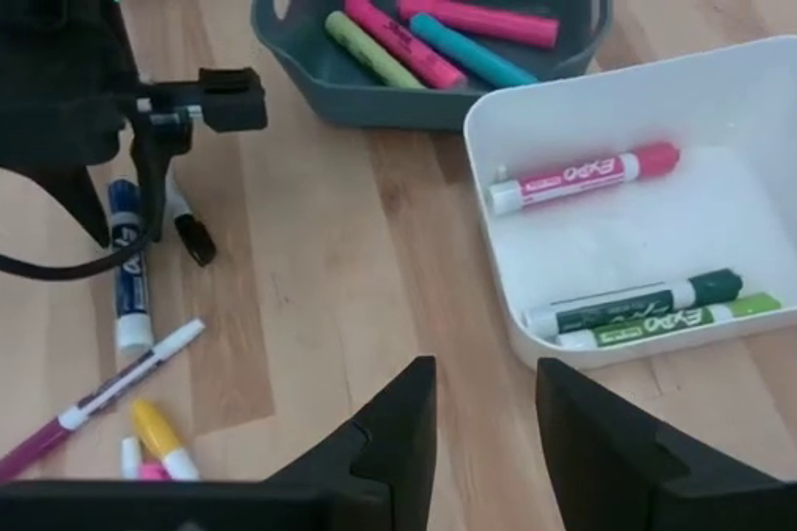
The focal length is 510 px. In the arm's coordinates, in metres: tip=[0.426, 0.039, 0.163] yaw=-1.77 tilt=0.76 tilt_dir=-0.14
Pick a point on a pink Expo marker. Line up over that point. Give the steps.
Pink Expo marker: pixel (585, 174)
Where the gripper would land: (479, 449)
Error right in the image ≈ 0.068 m
Error up in the image ≈ 0.157 m
Image right, in the arm's axes = (cos(yaw), sin(yaw)) = (cos(-1.77), sin(-1.77)) = (-0.198, -0.980)
Image up, in the arm's axes = (-sin(yaw), cos(yaw)) = (0.980, -0.198)
Move = error right × image right + error up × image up = 0.068 × (-0.198, -0.980) + 0.157 × (0.980, -0.198) = (0.140, -0.098) m
Goal = tip + move = (0.426, 0.039) + (0.140, -0.098) = (0.566, -0.059) m
Distance to move = √(0.140² + (-0.098)²) = 0.171 m
Lined up already (within 0.02 m)? 0.171 ≥ 0.02, so no
